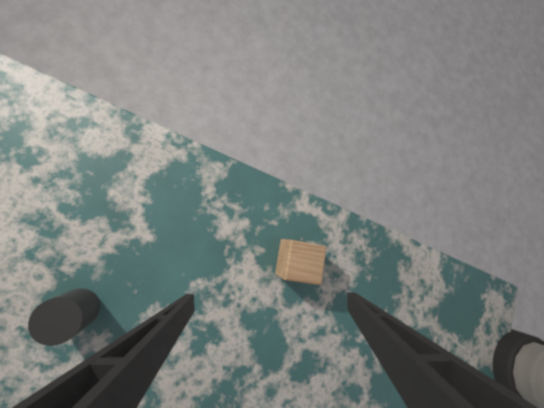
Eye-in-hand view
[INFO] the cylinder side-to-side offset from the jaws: 16.6cm to the left
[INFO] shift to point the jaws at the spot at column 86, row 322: 15.6cm to the left, 4.9cm down
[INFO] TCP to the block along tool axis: 11.1cm
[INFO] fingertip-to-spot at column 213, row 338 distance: 15.9cm
